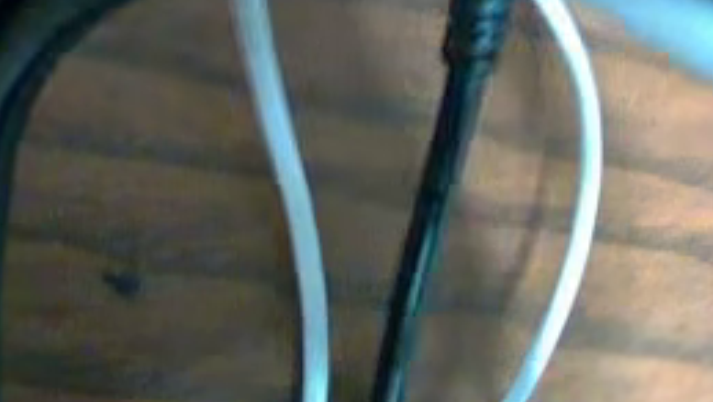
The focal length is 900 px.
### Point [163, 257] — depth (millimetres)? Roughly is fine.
105 mm

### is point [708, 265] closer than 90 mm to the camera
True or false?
false

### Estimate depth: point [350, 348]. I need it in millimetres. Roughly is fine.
118 mm

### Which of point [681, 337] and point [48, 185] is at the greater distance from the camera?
point [681, 337]

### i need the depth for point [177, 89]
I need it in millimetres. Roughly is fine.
106 mm

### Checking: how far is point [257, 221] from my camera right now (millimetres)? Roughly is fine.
111 mm

